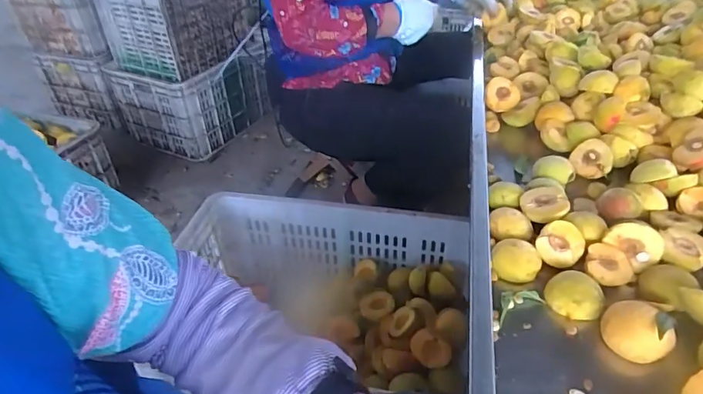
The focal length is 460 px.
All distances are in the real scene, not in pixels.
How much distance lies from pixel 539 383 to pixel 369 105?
0.695m

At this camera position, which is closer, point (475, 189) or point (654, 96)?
point (475, 189)

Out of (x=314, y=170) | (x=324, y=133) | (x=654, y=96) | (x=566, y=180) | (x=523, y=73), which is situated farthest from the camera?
(x=314, y=170)

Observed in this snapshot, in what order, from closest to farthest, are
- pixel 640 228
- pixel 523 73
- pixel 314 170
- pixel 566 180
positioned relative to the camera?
pixel 640 228, pixel 566 180, pixel 523 73, pixel 314 170

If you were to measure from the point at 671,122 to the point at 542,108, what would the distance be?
0.197m

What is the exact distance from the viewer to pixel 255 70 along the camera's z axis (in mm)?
1671

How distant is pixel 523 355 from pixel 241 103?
144.2 centimetres

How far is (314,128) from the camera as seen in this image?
3.645ft

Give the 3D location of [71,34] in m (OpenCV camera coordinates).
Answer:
(-0.962, -0.560, 1.579)

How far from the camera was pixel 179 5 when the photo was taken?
1418 millimetres

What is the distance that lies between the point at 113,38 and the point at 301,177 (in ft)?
2.570

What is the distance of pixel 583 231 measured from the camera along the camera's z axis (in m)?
0.570

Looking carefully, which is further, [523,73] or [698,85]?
[523,73]

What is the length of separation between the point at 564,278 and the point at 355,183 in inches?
30.18

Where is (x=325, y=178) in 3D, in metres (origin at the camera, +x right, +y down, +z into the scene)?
(-0.080, -0.056, 1.427)

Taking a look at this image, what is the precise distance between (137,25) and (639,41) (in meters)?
1.375

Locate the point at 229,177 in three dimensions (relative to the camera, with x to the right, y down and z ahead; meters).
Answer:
(-0.392, -0.063, 1.477)

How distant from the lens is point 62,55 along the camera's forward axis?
1627 mm

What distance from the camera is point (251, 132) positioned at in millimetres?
1744

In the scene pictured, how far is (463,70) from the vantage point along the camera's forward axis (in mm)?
1356

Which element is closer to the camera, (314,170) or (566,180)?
(566,180)

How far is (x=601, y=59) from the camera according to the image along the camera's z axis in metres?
0.879

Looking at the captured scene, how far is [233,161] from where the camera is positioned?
1584 millimetres
